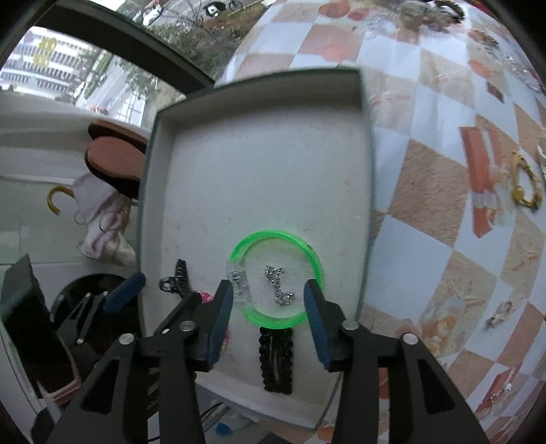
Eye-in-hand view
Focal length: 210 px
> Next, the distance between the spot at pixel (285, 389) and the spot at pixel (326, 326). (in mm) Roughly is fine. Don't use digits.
One hundred thirty-two millimetres.
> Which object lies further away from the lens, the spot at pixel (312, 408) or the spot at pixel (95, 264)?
The spot at pixel (95, 264).
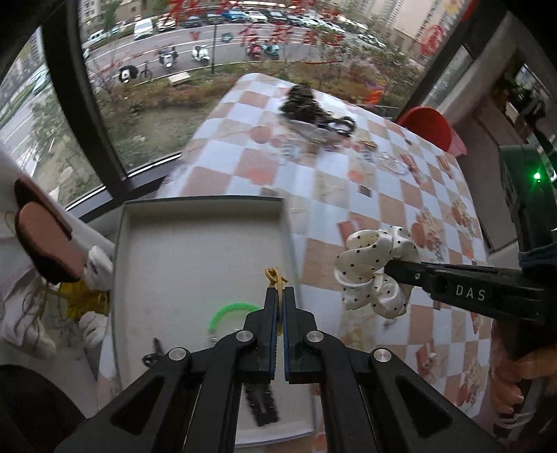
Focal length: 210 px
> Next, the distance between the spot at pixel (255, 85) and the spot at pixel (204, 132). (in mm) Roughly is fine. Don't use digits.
Two hundred twenty-three millimetres.
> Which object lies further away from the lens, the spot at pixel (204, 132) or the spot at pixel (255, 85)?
The spot at pixel (255, 85).
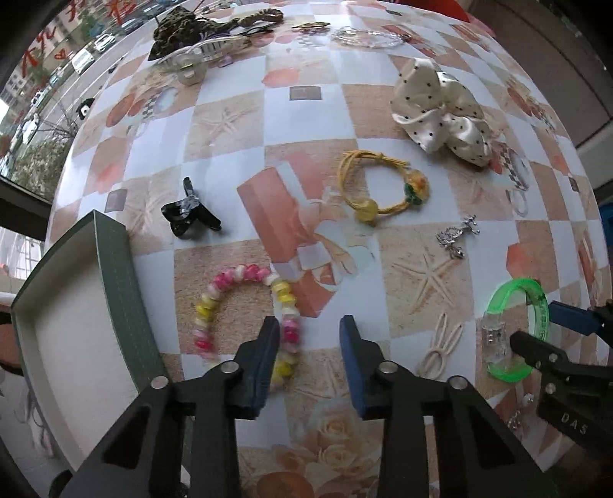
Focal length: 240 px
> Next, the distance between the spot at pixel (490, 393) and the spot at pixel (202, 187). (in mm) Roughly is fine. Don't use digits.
Two hundred fifty-three millimetres.
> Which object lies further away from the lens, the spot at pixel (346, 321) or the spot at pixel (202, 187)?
The spot at pixel (202, 187).
